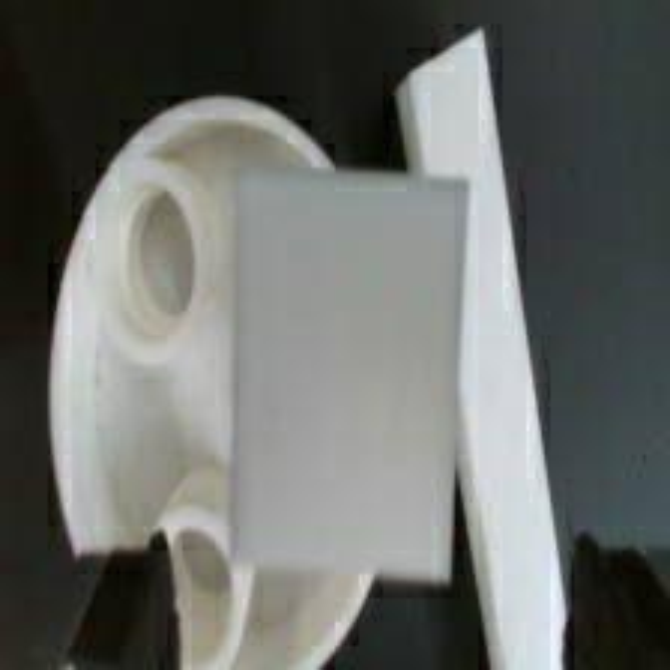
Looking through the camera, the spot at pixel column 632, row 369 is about 16.7 centimeters away.
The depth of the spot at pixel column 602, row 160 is 15.9 centimeters.
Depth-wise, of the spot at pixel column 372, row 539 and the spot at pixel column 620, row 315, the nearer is the spot at pixel column 372, row 539.
